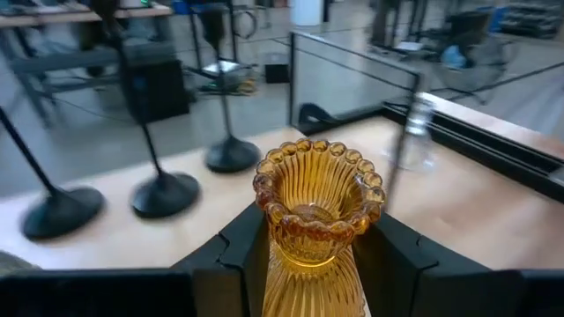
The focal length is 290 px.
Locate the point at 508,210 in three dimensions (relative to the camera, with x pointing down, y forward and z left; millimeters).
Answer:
(62, 354, -282)

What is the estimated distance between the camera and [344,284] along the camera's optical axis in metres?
0.107

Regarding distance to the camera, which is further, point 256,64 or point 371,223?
point 256,64

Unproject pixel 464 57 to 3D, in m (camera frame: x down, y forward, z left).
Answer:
(-1.150, 3.119, -1.994)

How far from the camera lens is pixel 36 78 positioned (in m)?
2.503

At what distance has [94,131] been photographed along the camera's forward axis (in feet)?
7.452

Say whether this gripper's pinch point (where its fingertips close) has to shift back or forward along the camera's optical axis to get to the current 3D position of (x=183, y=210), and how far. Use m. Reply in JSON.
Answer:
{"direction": "forward", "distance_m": 0.166}

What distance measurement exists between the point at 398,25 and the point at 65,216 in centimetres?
448.4

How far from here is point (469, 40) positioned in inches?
120.70

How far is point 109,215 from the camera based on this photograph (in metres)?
0.275

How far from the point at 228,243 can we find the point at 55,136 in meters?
2.796

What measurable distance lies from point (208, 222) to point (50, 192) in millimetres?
146

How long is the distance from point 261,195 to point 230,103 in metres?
2.784

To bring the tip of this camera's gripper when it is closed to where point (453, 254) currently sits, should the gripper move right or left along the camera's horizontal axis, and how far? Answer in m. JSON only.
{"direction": "right", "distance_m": 0.028}

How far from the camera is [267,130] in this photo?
91.30 inches

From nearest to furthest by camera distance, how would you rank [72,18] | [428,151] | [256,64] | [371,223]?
[371,223], [428,151], [72,18], [256,64]

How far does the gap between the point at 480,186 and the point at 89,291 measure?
468 millimetres

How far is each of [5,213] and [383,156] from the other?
1.548 ft

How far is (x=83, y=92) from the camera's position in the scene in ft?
9.597

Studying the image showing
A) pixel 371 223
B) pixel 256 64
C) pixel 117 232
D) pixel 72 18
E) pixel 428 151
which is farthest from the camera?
pixel 256 64

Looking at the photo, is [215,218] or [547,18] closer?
[215,218]

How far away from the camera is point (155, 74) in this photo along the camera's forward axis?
7.494 ft

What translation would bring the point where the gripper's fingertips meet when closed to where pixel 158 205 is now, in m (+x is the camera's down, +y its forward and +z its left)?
(0.024, 0.165, 0.132)

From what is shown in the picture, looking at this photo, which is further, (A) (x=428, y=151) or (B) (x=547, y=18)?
(B) (x=547, y=18)

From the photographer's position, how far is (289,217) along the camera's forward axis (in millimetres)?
78

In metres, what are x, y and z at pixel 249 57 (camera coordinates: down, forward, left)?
(-1.310, 3.583, 0.436)

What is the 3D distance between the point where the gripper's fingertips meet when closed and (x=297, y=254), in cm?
2.2
